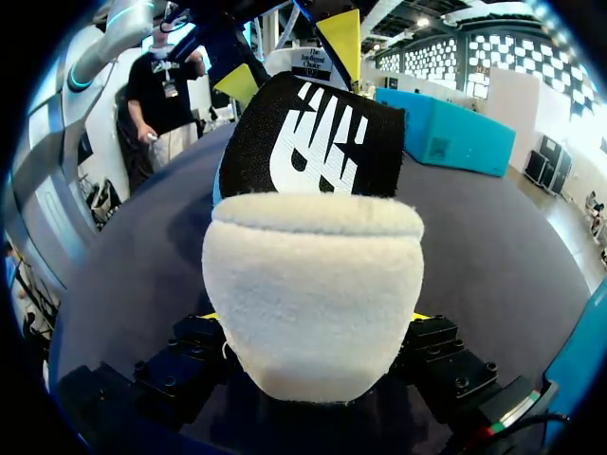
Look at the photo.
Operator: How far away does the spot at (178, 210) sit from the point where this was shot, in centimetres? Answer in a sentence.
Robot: The estimated depth of the spot at (178, 210) from the camera is 24.4 centimetres.
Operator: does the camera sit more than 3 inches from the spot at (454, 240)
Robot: Yes
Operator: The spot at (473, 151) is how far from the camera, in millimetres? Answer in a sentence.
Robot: The distance from the camera to the spot at (473, 151) is 311 millimetres.
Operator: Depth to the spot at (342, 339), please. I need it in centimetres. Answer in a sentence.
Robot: The distance from the camera to the spot at (342, 339) is 5.0 centimetres.
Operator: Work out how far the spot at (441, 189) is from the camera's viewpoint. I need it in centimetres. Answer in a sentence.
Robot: Along the camera's viewing axis, the spot at (441, 189) is 27.5 centimetres out.
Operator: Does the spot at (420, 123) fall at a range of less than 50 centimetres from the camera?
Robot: Yes
